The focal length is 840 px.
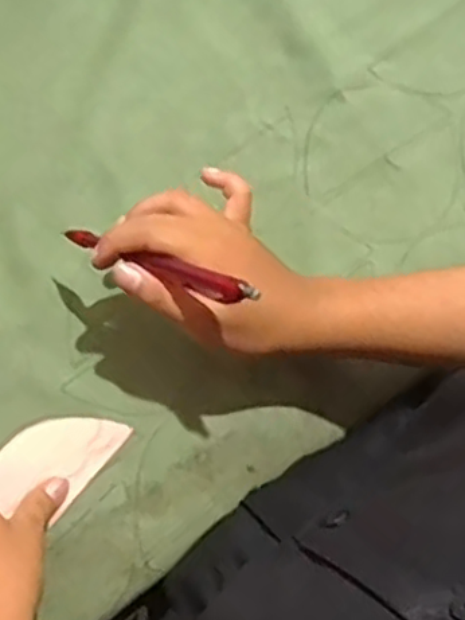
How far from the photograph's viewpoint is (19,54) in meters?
0.544

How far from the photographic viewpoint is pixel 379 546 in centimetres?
26.5

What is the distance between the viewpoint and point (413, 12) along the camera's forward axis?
1.922 ft

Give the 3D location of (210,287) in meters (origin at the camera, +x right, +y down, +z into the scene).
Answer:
(-0.012, -0.011, 0.422)

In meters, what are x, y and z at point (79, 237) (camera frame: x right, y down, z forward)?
(-0.088, -0.041, 0.475)

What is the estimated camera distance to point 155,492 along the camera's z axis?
499mm

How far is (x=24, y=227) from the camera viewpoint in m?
0.535

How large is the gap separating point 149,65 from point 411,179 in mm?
190

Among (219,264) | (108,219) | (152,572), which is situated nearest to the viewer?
(219,264)

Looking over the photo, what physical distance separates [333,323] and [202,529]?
147 mm

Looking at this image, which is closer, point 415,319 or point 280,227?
point 415,319

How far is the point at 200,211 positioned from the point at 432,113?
198mm

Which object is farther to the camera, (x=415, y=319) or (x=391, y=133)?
(x=391, y=133)

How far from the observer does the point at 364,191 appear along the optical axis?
55.7 cm

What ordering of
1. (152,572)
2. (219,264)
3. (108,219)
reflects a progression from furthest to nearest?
(108,219), (152,572), (219,264)

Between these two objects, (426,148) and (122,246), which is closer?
(122,246)

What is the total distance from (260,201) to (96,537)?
0.773 feet

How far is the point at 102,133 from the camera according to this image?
0.549 m

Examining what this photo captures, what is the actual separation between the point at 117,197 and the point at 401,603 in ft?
1.196

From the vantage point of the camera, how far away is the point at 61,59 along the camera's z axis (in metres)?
0.550

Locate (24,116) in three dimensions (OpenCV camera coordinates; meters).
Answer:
(-0.136, -0.126, 0.544)

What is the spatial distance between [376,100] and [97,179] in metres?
0.195

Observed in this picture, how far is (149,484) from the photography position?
0.500 metres
